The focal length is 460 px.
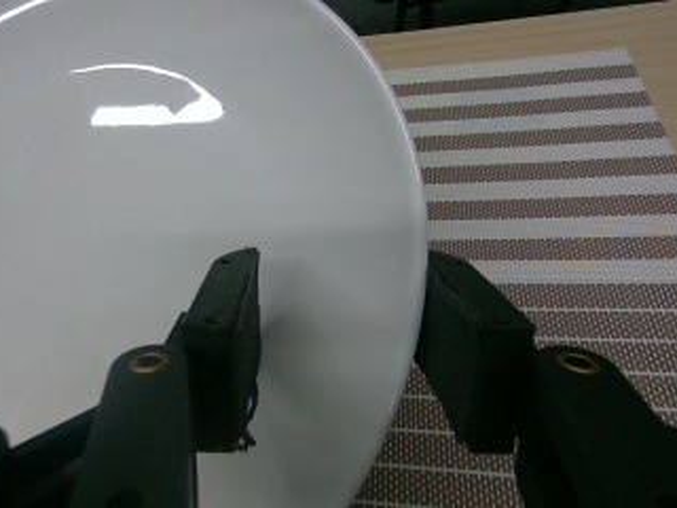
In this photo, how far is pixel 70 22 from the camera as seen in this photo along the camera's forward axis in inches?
6.12

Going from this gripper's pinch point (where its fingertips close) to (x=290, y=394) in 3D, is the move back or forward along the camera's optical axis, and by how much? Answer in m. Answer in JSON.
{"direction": "back", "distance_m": 0.019}

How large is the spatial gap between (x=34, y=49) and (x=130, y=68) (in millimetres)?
36

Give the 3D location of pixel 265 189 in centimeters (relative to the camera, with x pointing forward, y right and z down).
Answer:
(12.6, -2.0, -1.8)

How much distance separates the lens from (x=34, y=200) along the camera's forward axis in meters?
0.147

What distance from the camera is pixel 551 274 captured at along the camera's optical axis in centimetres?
20.4

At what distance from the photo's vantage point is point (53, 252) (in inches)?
5.49

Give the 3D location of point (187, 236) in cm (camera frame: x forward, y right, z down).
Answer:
(13.0, -4.4, -0.5)

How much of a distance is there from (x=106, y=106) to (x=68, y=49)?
0.026 metres

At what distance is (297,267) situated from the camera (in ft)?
0.357

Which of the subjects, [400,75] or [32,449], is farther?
[400,75]

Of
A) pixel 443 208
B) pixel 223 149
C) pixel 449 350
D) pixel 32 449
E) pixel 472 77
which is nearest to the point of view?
pixel 32 449

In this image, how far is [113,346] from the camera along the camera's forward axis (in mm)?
123

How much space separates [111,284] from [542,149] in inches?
8.35

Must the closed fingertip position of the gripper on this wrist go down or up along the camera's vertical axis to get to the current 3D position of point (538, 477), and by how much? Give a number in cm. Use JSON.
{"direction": "down", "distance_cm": 2.6}

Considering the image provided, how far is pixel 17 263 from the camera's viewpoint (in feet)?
0.459

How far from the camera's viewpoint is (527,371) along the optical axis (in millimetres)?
73

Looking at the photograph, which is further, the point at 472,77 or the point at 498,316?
the point at 472,77

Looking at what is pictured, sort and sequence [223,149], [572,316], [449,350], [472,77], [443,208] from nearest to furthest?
1. [449,350]
2. [223,149]
3. [572,316]
4. [443,208]
5. [472,77]

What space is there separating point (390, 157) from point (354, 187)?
11 mm

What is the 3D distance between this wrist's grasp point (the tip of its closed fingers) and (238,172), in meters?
0.046

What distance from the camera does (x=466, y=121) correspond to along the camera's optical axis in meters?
0.259

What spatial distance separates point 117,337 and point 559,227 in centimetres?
18.9

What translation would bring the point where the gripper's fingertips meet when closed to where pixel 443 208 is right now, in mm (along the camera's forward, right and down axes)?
(117, 52, -29)

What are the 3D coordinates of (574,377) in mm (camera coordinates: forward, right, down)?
(67, 33, 17)

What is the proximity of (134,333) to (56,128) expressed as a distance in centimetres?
8.6
